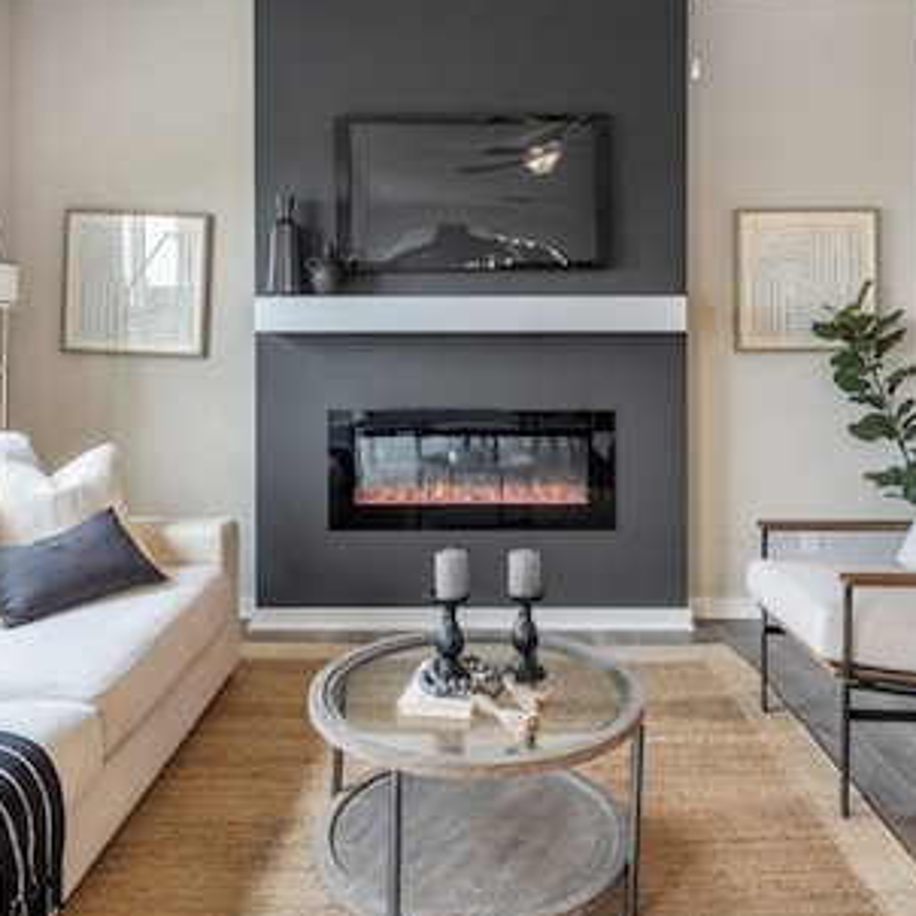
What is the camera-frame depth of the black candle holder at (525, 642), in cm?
208.2
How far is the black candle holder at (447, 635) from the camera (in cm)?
202.9
